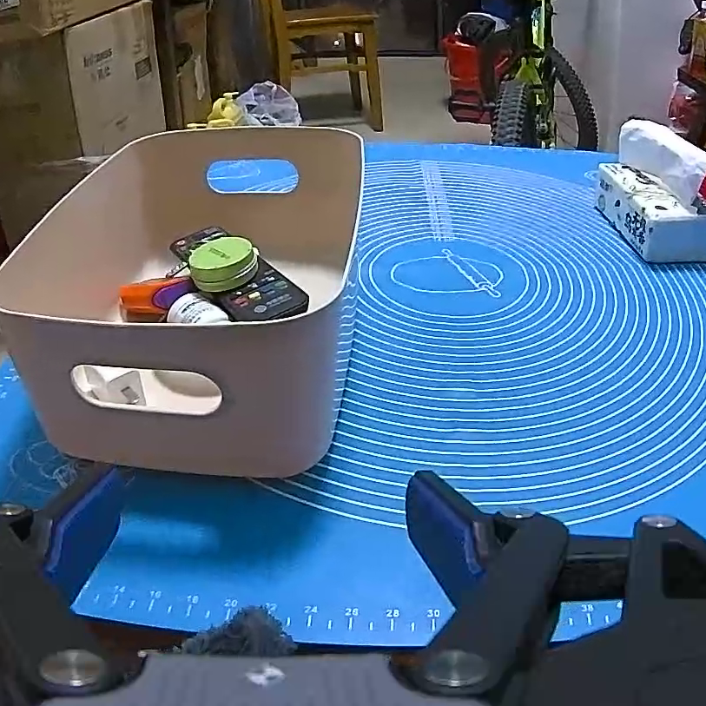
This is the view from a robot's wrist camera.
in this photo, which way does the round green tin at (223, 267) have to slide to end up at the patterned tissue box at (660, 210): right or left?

Right

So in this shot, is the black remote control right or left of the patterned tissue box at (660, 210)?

Left

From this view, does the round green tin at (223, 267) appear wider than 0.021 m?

Yes

